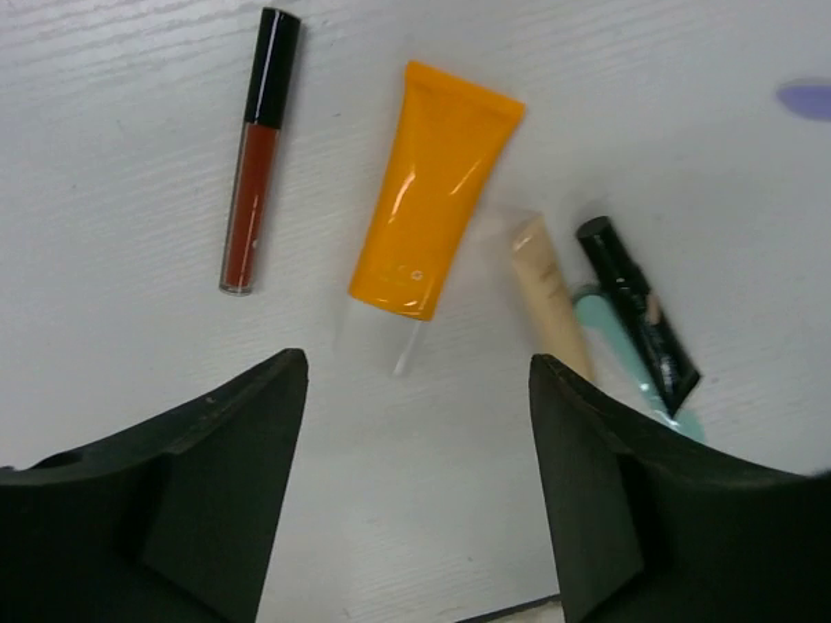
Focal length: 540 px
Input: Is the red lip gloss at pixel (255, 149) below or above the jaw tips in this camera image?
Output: above
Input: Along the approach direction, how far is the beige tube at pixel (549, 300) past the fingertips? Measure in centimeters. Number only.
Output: 5.9
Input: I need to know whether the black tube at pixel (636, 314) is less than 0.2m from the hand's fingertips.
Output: yes
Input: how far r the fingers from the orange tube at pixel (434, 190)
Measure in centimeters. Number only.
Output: 7.8
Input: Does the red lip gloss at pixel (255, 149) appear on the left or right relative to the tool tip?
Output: left
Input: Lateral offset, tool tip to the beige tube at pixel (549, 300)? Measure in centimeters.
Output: right by 5.2
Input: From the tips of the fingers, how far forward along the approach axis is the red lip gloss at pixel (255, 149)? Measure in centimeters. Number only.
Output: 8.2
